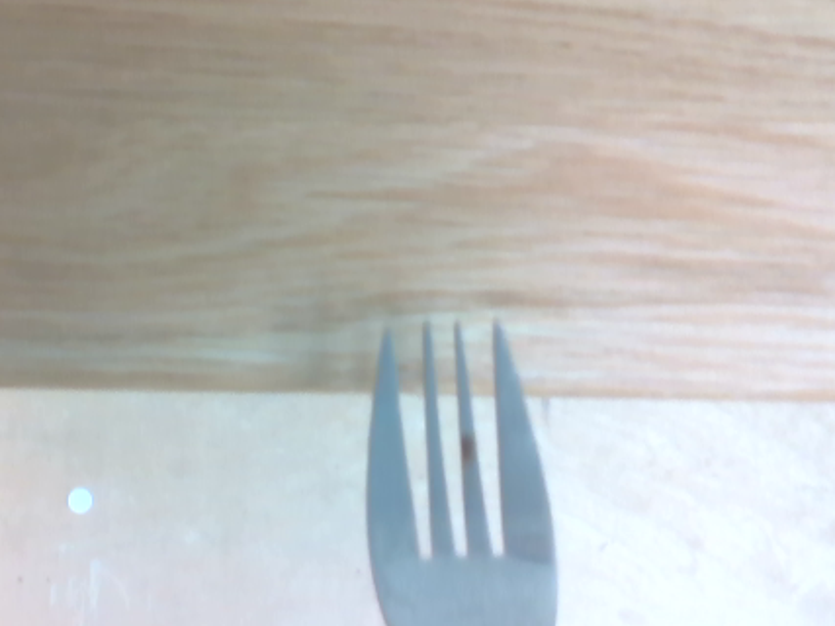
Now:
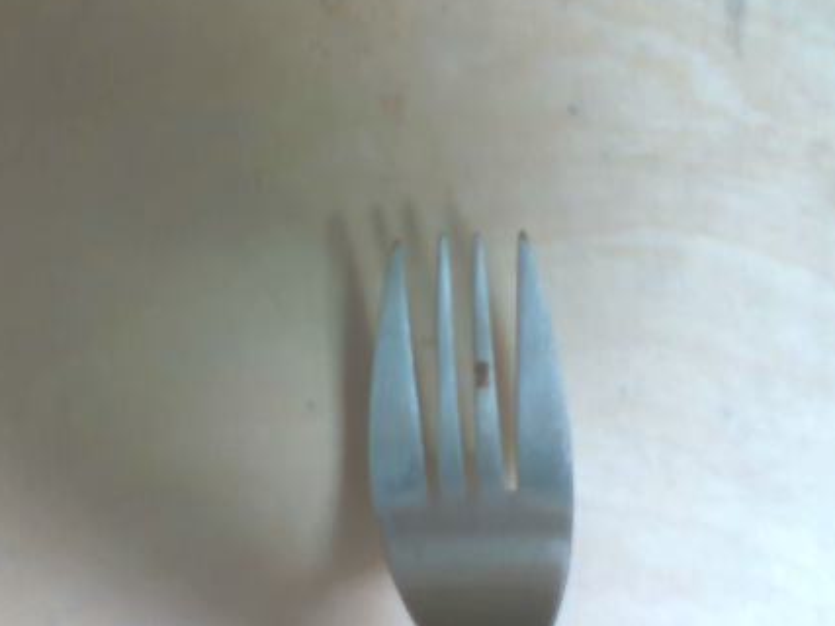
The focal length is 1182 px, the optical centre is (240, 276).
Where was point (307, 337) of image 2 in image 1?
[355, 539]
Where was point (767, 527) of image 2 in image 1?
out of view
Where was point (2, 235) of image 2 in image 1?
[223, 489]
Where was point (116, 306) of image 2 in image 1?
[271, 522]
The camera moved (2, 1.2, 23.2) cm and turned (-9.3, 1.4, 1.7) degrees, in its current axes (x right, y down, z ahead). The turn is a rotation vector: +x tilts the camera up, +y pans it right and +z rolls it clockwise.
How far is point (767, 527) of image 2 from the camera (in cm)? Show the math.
Match in image 1: out of view, so can't triangulate
Estimated depth ≈ 17.4 cm
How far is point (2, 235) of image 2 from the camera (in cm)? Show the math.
Match in image 1: (223, 489)
Lens distortion: small
Corrected for the turn = (223, 489) rotated by (9.3, -1.4, -1.7) degrees = (198, 296)
Parallax in x = 198 - 2 = 196 px
Pixels from centre = 198 - 240 = -42 px
Depth = (focal length * move right - pixels from centre * move ahead) / parallax = (1182 * 2 - (-42) * 23.2) / 196 = (2364 - (-974.4)) / 196 = 3338.4 / 196 = 17.0 cm
